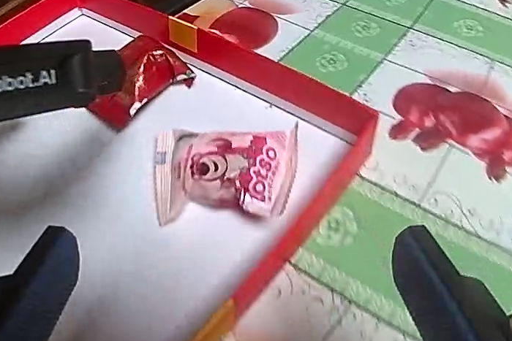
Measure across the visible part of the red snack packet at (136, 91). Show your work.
True size ≈ 5.7 cm
Edges: (111, 126), (168, 49)
Size in pixels = √((168 - 111)² + (126 - 49)²) = 96 px
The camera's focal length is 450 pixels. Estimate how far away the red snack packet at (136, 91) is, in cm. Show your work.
Depth = focal length × true size / size in pixels = 450 × 5.7 / 96 = 26.7 cm
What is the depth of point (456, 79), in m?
0.264
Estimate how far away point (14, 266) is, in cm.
19.1
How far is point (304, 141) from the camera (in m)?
0.236
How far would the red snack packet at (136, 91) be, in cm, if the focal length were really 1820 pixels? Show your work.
Depth = focal length × true size / size in pixels = 1820 × 5.7 / 96 = 108.1 cm
